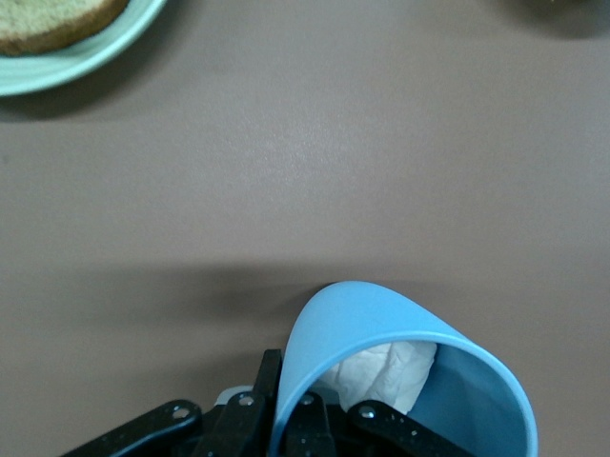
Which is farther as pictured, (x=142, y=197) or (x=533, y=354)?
(x=533, y=354)

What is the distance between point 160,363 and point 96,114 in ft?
0.447

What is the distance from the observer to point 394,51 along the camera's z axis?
0.672ft

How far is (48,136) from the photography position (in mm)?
189

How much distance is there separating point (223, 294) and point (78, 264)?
77 millimetres

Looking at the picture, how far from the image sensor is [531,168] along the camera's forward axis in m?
0.215

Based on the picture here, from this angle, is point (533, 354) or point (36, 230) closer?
point (36, 230)

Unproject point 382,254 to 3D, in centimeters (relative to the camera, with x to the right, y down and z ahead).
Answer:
(4.2, 1.2, 20.9)

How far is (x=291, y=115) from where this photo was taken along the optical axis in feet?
0.659

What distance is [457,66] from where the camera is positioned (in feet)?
0.684

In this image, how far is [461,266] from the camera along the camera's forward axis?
0.701 ft

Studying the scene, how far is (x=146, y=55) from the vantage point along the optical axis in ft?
0.629

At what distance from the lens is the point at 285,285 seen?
204 millimetres

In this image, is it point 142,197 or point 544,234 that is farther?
point 544,234

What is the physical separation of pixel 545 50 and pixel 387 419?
0.224 meters

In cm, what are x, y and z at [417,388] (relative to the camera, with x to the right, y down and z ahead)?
(4.9, 6.9, 16.2)

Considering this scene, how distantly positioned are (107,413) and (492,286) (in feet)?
0.747

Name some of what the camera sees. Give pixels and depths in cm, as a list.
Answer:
- green plate (58, 69): 17.6 cm
